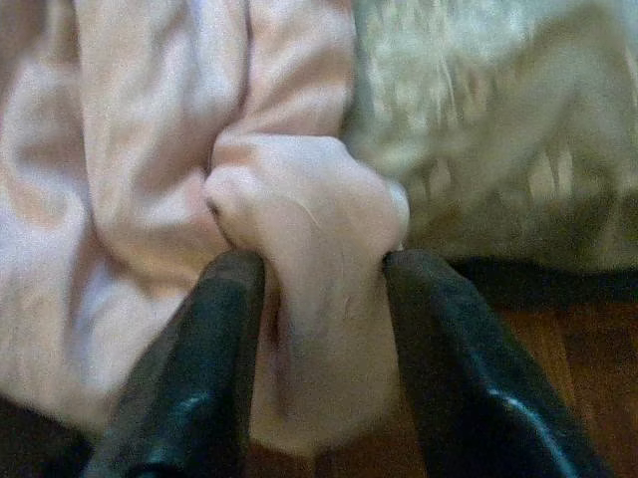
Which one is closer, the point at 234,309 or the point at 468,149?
the point at 234,309

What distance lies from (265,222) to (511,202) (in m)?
0.18

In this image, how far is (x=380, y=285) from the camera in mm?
103

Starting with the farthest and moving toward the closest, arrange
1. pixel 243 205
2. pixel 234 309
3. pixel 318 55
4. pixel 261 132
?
pixel 318 55, pixel 261 132, pixel 243 205, pixel 234 309

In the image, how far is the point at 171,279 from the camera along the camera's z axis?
0.10 meters

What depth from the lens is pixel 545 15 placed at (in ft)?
0.66

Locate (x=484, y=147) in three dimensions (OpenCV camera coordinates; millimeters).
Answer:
(86, -45, 201)

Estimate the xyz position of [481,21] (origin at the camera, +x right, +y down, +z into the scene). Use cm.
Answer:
(8.2, -10.6, 19.3)

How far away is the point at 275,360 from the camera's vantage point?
0.329ft

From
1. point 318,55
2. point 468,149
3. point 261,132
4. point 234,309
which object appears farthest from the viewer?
point 468,149

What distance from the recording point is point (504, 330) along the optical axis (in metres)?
0.06

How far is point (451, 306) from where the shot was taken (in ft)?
0.22

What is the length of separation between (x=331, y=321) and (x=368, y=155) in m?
0.10

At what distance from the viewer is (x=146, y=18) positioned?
106 mm

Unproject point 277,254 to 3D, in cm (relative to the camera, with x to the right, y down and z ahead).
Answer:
(-0.9, 0.4, 9.5)

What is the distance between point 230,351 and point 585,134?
0.762ft

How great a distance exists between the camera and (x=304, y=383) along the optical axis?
102 mm

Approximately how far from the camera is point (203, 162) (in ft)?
0.37

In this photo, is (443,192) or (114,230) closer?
(114,230)

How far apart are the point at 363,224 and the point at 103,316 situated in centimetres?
6.8

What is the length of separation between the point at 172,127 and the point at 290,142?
31 mm

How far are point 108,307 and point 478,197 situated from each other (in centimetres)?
19.1

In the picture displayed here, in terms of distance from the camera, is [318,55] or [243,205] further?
[318,55]
